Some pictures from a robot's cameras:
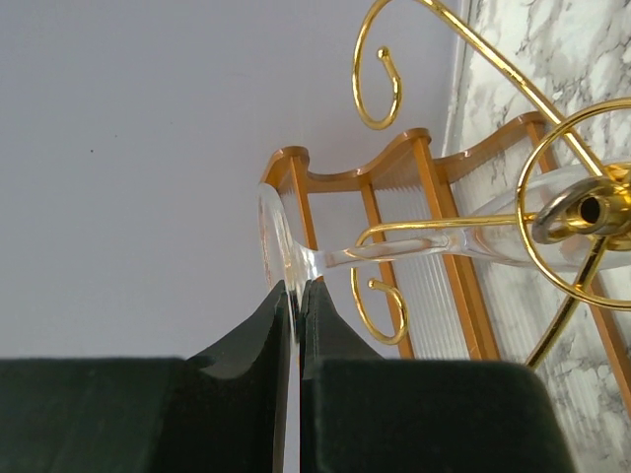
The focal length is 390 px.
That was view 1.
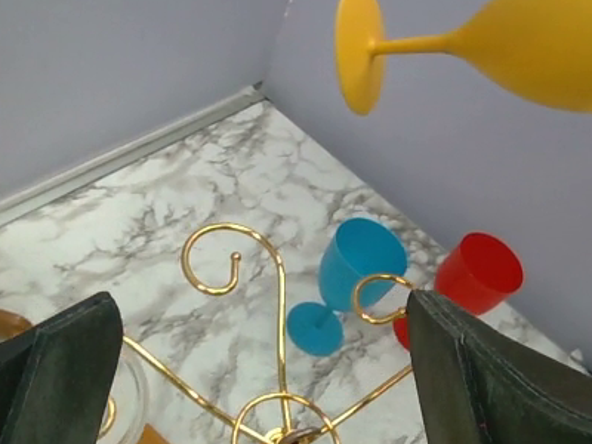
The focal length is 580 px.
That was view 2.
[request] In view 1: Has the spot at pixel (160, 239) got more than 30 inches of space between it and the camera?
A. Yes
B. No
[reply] B.
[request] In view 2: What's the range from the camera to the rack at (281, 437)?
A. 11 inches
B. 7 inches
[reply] A.
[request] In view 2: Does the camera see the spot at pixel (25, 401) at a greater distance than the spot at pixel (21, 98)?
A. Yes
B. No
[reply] B.
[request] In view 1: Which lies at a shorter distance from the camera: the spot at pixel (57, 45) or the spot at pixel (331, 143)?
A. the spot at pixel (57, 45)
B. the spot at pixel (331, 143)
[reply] A.
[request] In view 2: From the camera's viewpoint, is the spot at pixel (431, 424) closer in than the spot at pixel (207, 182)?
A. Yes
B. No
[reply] A.
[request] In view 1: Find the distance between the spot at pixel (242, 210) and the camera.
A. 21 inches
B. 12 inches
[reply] A.
